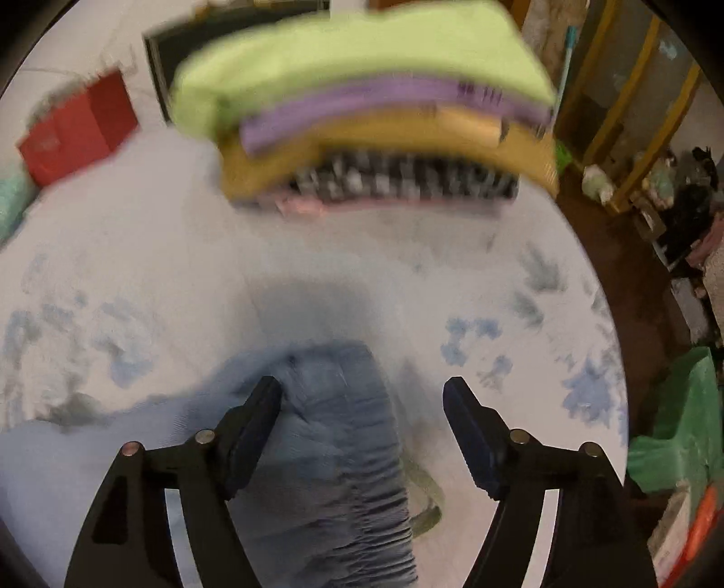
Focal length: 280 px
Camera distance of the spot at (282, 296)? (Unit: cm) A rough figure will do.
19cm or so.

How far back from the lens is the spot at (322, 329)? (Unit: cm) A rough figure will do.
Somewhere near 18cm.

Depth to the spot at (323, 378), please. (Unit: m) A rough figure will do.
The spot at (323, 378) sits about 0.13m away.

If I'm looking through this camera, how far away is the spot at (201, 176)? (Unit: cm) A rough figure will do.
I'd estimate 24cm.

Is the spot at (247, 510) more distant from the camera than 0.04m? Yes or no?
Yes

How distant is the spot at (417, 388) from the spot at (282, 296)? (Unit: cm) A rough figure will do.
My estimate is 11cm.

